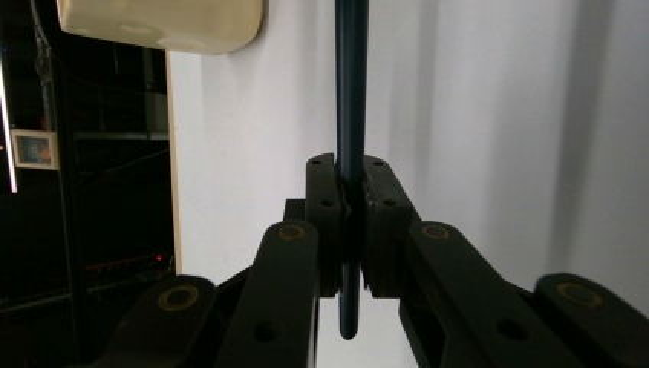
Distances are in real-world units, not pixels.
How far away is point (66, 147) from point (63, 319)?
3.152 ft

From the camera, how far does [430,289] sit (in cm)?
6.3

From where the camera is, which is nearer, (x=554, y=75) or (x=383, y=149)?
(x=554, y=75)

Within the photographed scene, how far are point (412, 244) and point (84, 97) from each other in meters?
1.63

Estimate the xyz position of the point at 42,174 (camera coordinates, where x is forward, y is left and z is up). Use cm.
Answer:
(125.0, 107.2, 3.9)

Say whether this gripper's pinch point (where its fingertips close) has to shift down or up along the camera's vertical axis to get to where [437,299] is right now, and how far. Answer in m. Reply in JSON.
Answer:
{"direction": "down", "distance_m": 0.026}

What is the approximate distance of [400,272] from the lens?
8.3cm

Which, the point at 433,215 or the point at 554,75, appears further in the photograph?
the point at 433,215

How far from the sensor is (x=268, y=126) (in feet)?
0.79

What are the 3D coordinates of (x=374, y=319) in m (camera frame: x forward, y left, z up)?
(0.176, -0.026, -0.072)

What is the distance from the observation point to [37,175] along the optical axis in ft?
4.04

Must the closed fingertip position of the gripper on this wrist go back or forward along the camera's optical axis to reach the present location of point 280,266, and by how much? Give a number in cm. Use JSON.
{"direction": "back", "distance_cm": 4.4}

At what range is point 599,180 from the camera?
0.325ft

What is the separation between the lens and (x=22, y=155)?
3.336 feet

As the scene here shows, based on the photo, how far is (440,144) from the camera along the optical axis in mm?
138

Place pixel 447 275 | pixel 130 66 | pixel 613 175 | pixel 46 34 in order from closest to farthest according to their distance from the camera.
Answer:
pixel 447 275, pixel 613 175, pixel 46 34, pixel 130 66

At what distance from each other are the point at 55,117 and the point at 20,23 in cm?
61.0

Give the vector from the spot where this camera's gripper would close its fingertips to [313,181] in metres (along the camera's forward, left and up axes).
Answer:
(-0.013, 0.008, -0.004)

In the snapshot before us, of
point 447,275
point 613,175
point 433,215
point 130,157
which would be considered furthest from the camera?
point 130,157

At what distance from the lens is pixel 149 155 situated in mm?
1680

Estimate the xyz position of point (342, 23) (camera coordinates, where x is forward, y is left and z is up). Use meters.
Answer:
(0.072, -0.004, 0.035)

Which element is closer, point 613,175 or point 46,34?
point 613,175

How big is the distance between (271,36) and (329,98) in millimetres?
77

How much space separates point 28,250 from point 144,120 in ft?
2.31

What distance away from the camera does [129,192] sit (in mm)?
1691

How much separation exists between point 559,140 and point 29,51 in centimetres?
167.7

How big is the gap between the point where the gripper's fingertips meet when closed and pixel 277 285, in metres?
0.06
